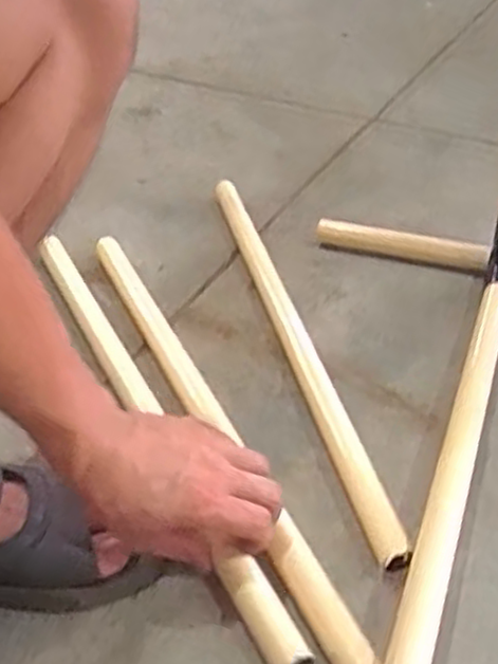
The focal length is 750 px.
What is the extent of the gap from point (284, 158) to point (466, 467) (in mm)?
626

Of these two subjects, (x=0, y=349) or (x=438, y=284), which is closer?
(x=0, y=349)

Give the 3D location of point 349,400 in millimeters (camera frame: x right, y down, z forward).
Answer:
(95, 64, 712)

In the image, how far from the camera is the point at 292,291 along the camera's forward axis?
83.5 cm

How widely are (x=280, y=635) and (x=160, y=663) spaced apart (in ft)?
0.272

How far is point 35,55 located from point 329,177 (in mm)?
631

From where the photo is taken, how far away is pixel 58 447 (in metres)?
0.479

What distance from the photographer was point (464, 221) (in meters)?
0.929

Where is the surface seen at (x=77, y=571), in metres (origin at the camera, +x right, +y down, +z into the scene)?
(-0.118, 0.165, 0.532)

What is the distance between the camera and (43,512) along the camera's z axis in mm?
568

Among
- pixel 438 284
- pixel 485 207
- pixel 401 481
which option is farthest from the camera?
pixel 485 207

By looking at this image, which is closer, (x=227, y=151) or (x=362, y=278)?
(x=362, y=278)

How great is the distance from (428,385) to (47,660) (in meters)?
0.388

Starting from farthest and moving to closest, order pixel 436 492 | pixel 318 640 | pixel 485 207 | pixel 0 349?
1. pixel 485 207
2. pixel 436 492
3. pixel 318 640
4. pixel 0 349

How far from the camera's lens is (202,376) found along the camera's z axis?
70.7 cm

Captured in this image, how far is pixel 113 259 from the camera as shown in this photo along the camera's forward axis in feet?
2.848

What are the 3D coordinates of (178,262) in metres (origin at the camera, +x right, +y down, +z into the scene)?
(-0.084, -0.083, 0.901)

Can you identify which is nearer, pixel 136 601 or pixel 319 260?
pixel 136 601

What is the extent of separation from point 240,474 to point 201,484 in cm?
3.3

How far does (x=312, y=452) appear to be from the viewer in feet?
2.115

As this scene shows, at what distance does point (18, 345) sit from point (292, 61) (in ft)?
3.618

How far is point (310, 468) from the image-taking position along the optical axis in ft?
2.086

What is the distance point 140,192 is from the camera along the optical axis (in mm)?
1028
